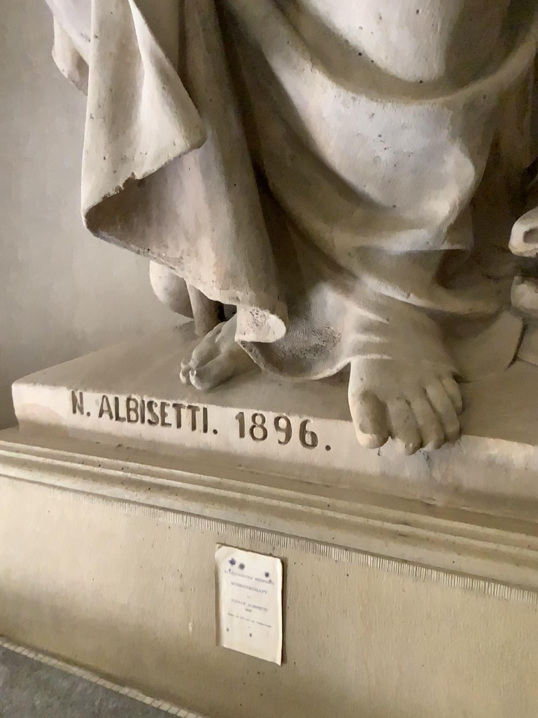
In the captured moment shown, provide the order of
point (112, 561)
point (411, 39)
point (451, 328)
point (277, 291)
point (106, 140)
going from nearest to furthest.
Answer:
point (411, 39)
point (106, 140)
point (277, 291)
point (451, 328)
point (112, 561)

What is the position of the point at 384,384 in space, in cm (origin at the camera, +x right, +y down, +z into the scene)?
(20, 5, 104)

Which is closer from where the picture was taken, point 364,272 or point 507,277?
point 364,272

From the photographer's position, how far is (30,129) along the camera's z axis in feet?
7.15

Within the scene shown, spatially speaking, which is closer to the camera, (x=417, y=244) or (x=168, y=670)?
(x=417, y=244)

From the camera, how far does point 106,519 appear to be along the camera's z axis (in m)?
1.28

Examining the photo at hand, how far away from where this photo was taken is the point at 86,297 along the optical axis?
229 cm

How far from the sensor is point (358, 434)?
1018 mm

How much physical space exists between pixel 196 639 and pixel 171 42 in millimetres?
1108

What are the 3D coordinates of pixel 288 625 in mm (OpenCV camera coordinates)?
(34, 496, 1110)

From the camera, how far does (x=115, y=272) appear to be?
2.29m

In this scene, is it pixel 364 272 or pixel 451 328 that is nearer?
pixel 364 272

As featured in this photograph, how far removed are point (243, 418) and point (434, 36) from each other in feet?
2.40

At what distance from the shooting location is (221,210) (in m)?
1.00

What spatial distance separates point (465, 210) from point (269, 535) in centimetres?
68

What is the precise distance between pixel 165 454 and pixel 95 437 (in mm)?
208

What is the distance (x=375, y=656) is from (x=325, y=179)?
2.80 feet

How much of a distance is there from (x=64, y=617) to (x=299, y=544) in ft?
2.17

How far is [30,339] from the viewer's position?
7.49 ft

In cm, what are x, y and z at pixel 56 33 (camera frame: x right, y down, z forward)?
(-45, -68, 126)

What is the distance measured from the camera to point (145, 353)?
147 cm

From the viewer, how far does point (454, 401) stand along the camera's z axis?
41.4 inches

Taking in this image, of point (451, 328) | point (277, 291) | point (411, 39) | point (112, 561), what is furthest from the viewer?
point (112, 561)
